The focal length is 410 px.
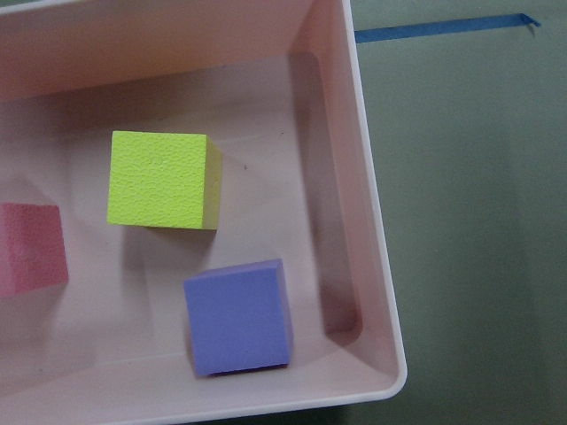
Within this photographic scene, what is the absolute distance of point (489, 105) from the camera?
31.8cm

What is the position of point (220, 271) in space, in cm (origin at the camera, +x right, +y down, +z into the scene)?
(-4.5, 4.2, 28.6)

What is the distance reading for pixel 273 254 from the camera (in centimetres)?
31.9

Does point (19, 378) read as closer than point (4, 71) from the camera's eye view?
No

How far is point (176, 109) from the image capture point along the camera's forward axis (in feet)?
1.075

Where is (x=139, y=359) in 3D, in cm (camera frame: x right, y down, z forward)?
(-11.3, 11.6, 31.9)

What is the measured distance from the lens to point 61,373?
32.0 cm

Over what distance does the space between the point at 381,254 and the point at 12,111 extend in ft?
1.033

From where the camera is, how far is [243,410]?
21.4 centimetres

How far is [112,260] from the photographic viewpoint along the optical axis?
32.4 centimetres

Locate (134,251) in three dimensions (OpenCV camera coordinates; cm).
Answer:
(-11.9, 3.2, 32.3)

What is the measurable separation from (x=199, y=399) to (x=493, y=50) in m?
0.327

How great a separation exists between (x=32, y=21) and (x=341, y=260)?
0.843 ft

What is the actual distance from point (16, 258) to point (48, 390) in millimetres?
96

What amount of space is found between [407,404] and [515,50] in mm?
286

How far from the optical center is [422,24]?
32.3 centimetres

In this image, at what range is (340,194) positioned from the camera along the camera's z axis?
31.9cm

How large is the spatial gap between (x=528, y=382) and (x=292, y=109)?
0.275 metres

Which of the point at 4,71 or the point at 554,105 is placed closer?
the point at 4,71

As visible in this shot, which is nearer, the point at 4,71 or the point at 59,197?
the point at 4,71

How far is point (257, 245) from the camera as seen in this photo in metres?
0.320
